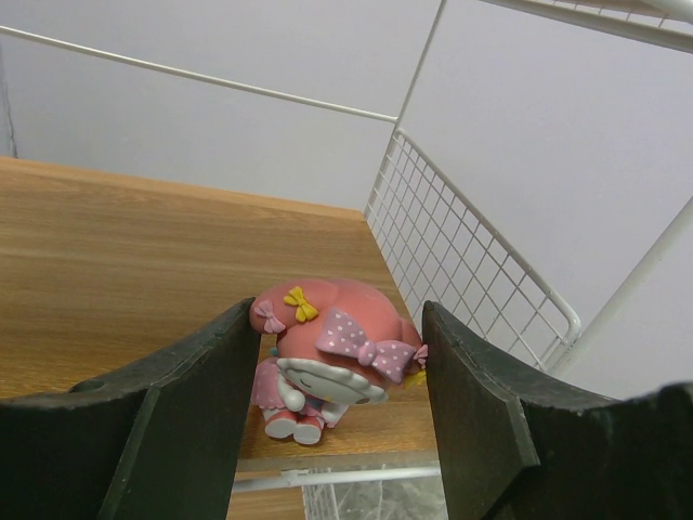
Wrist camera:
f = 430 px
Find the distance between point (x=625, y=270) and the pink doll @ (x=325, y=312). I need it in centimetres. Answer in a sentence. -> The distance from point (x=625, y=270) to the pink doll @ (x=325, y=312) is 8.9 cm.
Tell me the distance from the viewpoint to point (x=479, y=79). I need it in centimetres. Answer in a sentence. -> From the viewpoint of this photo, point (x=479, y=79) is 20.4 cm away.
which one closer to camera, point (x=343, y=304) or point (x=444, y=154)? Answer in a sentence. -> Between point (x=343, y=304) and point (x=444, y=154), the one more in the foreground is point (x=343, y=304).
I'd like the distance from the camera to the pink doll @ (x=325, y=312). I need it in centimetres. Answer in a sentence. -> Measured from the camera, the pink doll @ (x=325, y=312) is 12.7 cm away.
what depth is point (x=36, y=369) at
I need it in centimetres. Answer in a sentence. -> The depth of point (x=36, y=369) is 14.3 cm.
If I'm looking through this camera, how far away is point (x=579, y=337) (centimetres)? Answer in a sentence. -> Looking through the camera, point (x=579, y=337) is about 13.5 cm away.
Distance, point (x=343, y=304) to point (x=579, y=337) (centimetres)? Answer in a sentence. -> The direct distance between point (x=343, y=304) and point (x=579, y=337) works out to 7.7 cm.
